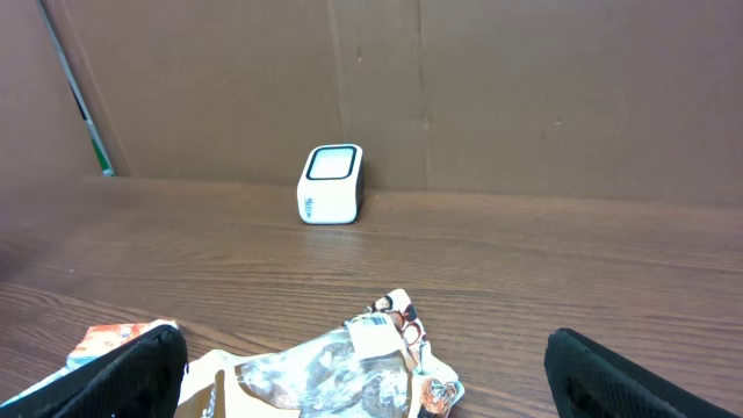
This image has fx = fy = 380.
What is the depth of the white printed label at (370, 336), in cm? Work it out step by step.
Real span ≈ 3.6 cm
Edges: (353, 342), (395, 328)
Span in the image = sqrt((395 - 353)^2 + (342 - 328)^2) = 44 px
Depth = focal length * real span / span in the image = 380 * 3.6 / 44 = 31.1 cm
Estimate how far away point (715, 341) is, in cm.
30.5
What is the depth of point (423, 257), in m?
0.463
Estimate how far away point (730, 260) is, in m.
0.396
